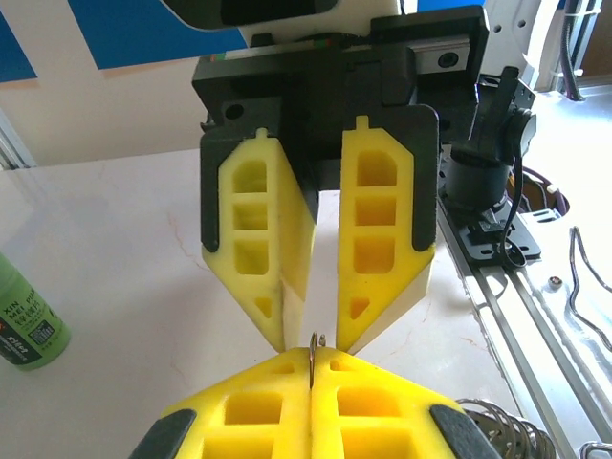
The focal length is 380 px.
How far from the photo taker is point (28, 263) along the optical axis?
1.487ft

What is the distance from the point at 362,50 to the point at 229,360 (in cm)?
27.5

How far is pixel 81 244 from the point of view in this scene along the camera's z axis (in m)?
0.469

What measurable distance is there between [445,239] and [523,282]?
8.5cm

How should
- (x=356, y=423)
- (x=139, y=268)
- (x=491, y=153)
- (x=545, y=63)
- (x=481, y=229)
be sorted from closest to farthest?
(x=356, y=423)
(x=491, y=153)
(x=481, y=229)
(x=139, y=268)
(x=545, y=63)

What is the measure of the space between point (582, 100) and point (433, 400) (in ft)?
2.383

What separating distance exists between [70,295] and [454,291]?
1.291 ft

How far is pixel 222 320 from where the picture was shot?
0.350 meters

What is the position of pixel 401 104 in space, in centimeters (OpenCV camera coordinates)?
(2.6, -3.4, 10.3)

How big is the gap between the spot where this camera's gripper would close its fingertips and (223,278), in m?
0.036

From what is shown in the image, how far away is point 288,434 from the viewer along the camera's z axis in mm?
58

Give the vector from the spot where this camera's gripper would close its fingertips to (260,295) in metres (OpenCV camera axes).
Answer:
(-0.015, -0.016, 0.013)

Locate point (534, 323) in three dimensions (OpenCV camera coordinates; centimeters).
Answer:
(18.8, 7.8, 30.8)

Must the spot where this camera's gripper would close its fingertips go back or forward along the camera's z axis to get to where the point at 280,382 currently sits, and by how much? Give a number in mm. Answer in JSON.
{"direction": "back", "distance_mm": 20}

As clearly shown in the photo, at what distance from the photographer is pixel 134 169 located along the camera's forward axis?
1.993ft

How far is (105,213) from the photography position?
0.517 meters

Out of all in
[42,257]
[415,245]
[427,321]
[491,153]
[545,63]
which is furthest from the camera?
[545,63]

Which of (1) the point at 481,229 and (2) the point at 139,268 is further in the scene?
(2) the point at 139,268

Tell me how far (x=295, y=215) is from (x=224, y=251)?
28 mm

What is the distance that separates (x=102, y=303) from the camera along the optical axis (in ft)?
1.263

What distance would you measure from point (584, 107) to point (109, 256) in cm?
72.3

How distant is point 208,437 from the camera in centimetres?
5.9

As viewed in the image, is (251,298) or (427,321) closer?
(251,298)

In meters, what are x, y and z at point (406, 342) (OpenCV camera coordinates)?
(0.083, 0.094, 0.309)

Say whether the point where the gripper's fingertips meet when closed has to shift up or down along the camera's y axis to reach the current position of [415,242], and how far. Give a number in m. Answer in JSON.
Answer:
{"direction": "up", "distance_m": 0.031}

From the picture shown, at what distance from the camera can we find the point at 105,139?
723 millimetres

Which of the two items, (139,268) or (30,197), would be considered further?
(30,197)
